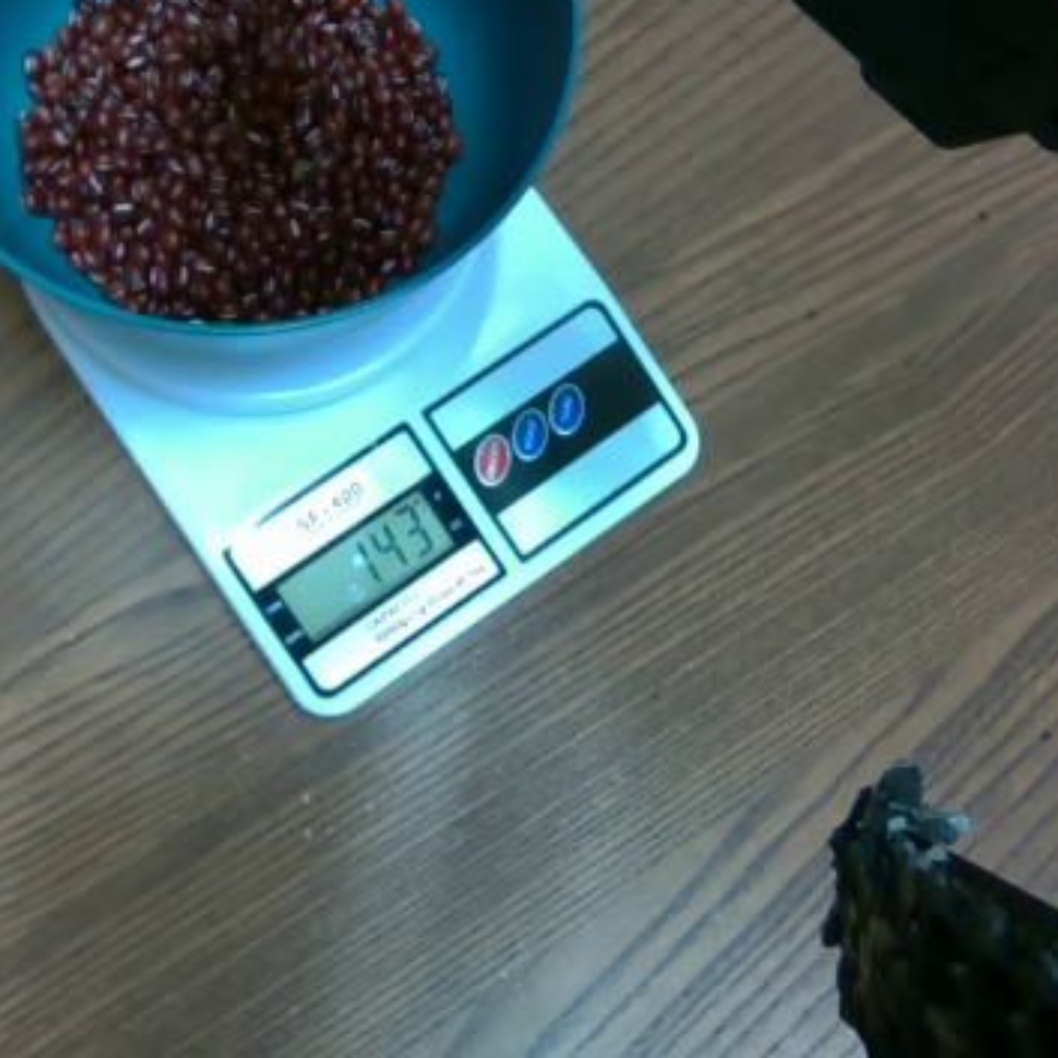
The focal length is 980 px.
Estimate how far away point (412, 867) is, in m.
0.296
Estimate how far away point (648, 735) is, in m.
0.307
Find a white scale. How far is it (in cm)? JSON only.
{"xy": [391, 472], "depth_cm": 29.3}
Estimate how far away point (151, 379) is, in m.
0.277
